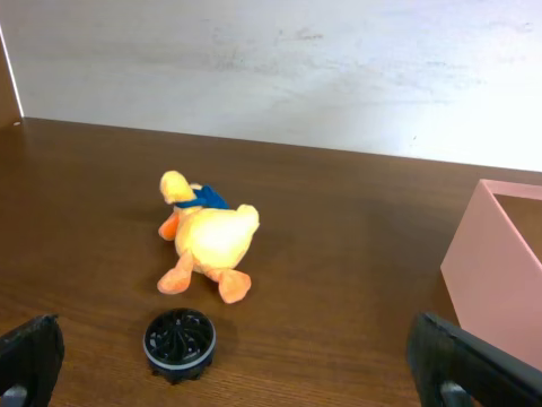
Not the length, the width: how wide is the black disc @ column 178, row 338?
about 5.1 cm
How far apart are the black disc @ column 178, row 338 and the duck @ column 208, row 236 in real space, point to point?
about 9.2 cm
